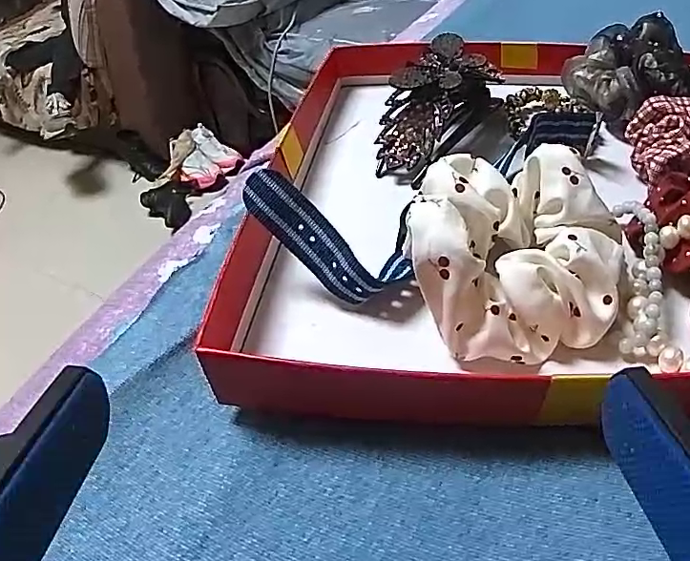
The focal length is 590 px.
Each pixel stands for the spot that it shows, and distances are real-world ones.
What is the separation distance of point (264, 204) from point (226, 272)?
0.105 ft

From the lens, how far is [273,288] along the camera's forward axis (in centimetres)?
25.0

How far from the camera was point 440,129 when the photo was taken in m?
0.282

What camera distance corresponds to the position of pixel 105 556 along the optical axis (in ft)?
0.558

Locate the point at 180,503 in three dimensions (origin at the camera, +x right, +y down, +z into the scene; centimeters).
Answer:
(-5.6, 7.7, 18.5)

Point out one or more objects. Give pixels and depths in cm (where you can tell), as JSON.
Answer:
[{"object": "grey scrunchie", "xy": [629, 58], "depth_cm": 29.2}, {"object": "cream dotted scrunchie", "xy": [515, 260], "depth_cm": 20.4}, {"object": "pearl strand", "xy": [649, 288]}, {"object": "checked scrunchie", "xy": [687, 125], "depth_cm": 24.6}, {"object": "red box", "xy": [363, 394], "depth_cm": 18.6}, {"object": "navy headband", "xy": [304, 230], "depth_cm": 22.9}]

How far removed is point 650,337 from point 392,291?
4.10 inches

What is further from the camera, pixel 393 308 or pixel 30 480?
pixel 393 308

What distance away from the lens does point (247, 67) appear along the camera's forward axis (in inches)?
62.43

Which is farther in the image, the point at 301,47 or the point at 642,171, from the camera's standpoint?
the point at 301,47

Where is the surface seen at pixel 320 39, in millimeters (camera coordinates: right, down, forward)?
(-69, -645, 1482)

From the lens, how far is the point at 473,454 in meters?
0.187

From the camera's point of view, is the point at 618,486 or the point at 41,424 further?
the point at 618,486

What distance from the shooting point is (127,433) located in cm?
20.8

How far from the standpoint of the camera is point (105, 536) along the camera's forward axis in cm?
17.6

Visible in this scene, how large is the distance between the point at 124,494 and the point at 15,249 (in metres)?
1.874

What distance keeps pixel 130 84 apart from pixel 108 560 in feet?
5.916

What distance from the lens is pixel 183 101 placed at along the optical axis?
1808 mm
